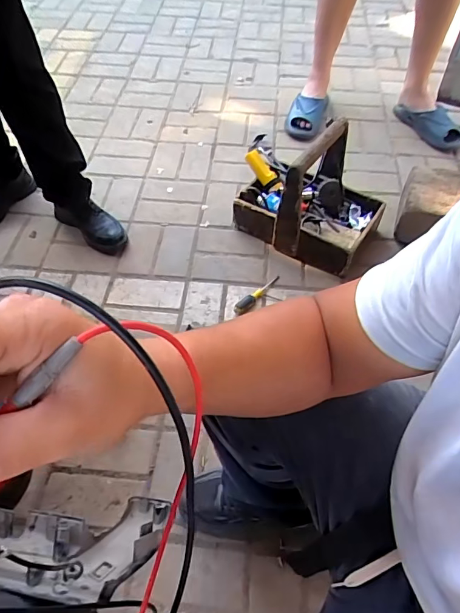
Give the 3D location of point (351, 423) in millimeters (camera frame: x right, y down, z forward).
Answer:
(140, 135, 512)

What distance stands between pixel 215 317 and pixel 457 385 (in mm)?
817

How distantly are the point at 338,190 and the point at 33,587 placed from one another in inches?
42.87

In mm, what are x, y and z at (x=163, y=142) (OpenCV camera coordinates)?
(-229, -565, 1534)

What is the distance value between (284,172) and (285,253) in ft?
0.82

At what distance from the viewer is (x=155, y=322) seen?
1.09m

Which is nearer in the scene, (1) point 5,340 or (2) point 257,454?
(1) point 5,340

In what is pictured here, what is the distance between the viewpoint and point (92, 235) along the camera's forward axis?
3.947 ft

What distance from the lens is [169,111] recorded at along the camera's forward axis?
164.0 cm

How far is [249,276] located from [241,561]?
65.3 centimetres

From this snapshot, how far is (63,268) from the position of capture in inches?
46.36

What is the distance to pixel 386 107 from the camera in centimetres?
168.0

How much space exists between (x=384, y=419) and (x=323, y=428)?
2.72 inches

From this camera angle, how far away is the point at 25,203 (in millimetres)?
1277

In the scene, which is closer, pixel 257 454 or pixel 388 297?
pixel 388 297

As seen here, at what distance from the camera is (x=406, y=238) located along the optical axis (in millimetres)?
1220

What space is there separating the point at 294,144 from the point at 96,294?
0.87m

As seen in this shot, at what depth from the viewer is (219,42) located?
206.6 centimetres

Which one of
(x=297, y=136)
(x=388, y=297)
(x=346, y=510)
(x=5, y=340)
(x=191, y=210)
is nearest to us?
(x=5, y=340)

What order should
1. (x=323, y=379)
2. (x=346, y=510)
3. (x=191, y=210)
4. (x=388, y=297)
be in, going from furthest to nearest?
(x=191, y=210) → (x=346, y=510) → (x=323, y=379) → (x=388, y=297)

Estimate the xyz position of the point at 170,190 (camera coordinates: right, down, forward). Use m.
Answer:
(-0.181, -0.354, 1.360)

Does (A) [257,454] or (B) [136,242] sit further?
(B) [136,242]

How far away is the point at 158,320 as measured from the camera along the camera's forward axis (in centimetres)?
108.9
